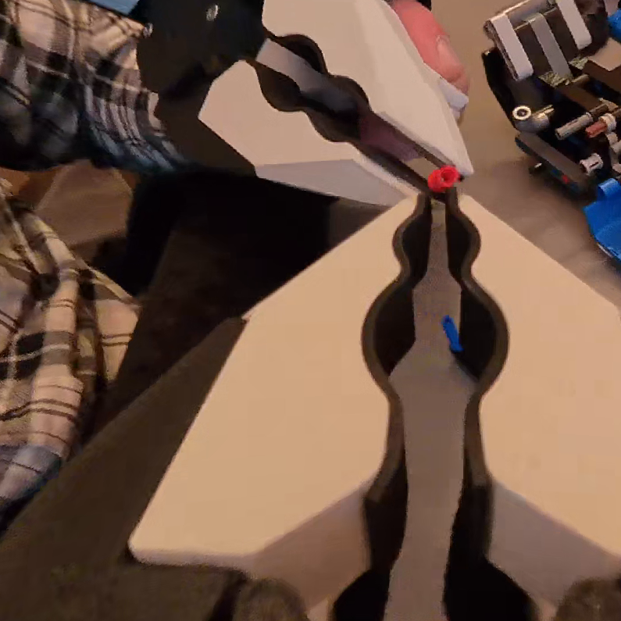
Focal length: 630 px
### Give me the range from the camera to the surface at x=506, y=556. Reply in plain English.
Roughly 0.073 meters.

### Depth comparison between the surface at x=12, y=358 and the surface at x=255, y=342: which is farther? Reply in plain English.
That's the surface at x=12, y=358.

### Estimate how far the surface at x=271, y=119 lies from the surface at x=326, y=200 in the physical scene. Reply in plain English.
About 0.181 meters, straight-line.

### How much farther than the surface at x=271, y=119 is the surface at x=326, y=200 from the camera? Reply in plain English.
0.180 meters.

### Relative to the camera, is the surface at x=189, y=501 nearer than the surface at x=245, y=191? Return a boolean.
true

